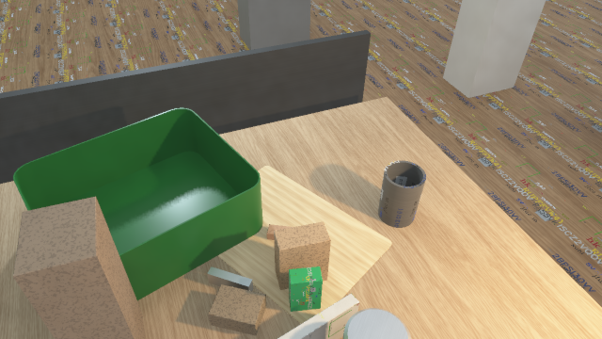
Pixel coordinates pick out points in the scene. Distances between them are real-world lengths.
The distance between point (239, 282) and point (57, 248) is 28 centimetres.
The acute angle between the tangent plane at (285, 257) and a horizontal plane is 90°.
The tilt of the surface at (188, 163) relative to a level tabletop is 0°.
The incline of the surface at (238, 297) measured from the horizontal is 0°.
